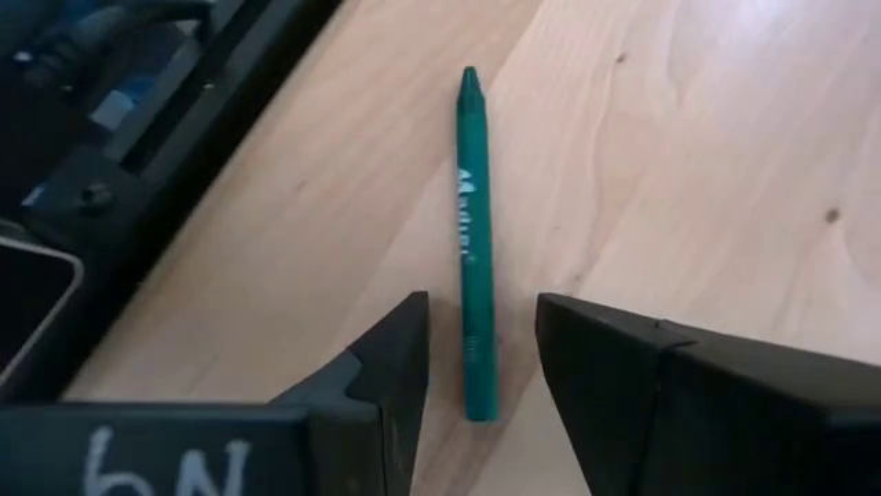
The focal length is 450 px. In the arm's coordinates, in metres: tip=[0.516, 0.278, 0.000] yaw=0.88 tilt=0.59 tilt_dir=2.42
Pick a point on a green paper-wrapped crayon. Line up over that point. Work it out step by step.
Green paper-wrapped crayon: at (474, 262)
Spot straight below the gripper: (485, 322)
Offset right in the image ≈ -0.003 m
Offset up in the image ≈ 0.013 m
Image right, in the arm's axes = (cos(yaw), sin(yaw)) = (cos(0.88), sin(0.88)) = (0.637, 0.771)
Image up, in the arm's axes = (-sin(yaw), cos(yaw)) = (-0.771, 0.637)
Move = offset right × image right + offset up × image up = -0.003 × (0.637, 0.771) + 0.013 × (-0.771, 0.637) = (-0.012, 0.006) m
Goal = tip + move = (0.516, 0.278) + (-0.012, 0.006) = (0.504, 0.284) m
Length of the move = √((-0.012)² + 0.006²) = 0.013 m
Lined up to begin with (within 0.02 m)? 0.013 < 0.02, so yes
